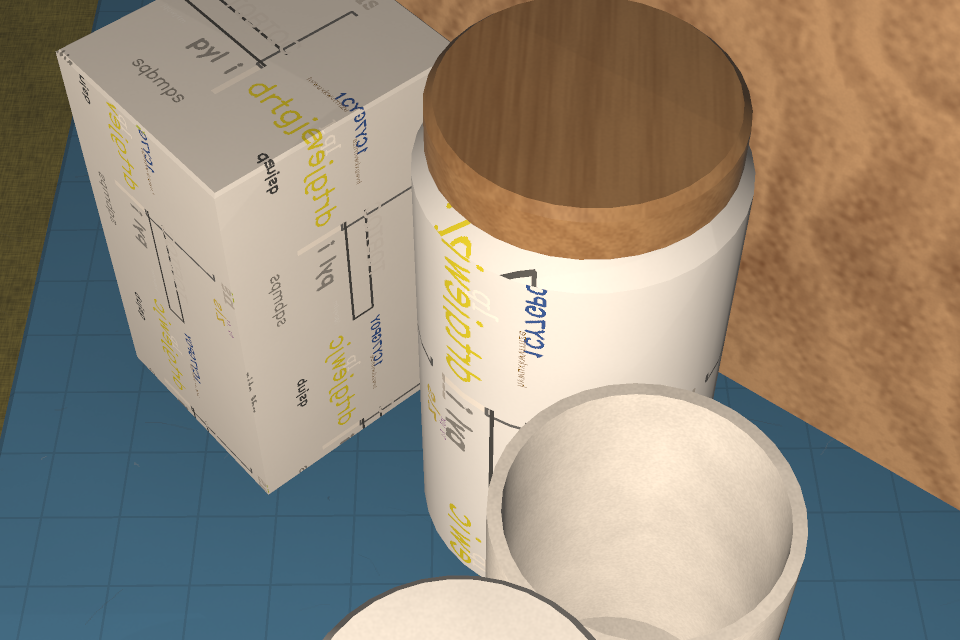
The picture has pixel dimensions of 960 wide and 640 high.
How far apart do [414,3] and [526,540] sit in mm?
171

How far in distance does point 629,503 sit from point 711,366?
38mm

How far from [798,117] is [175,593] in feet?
0.678

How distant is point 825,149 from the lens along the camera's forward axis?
0.387m

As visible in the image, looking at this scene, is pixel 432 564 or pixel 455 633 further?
pixel 432 564

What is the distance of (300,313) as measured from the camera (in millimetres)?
401

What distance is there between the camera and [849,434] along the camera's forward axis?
0.452 m

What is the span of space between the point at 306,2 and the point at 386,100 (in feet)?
0.132

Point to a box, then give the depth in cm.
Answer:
(262, 209), 36.5 cm

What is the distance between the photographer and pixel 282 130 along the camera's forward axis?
36.4 centimetres

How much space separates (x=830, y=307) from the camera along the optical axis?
0.423 metres

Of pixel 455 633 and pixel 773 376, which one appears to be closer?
pixel 455 633

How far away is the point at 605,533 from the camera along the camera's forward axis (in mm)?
384

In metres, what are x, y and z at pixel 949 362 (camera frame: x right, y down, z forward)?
(0.122, 0.011, 0.407)

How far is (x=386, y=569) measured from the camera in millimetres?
430

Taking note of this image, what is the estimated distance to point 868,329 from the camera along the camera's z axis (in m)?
0.419

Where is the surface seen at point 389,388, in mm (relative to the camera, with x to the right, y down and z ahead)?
(-26, 20, 455)

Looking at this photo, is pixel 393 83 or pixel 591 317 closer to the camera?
pixel 591 317
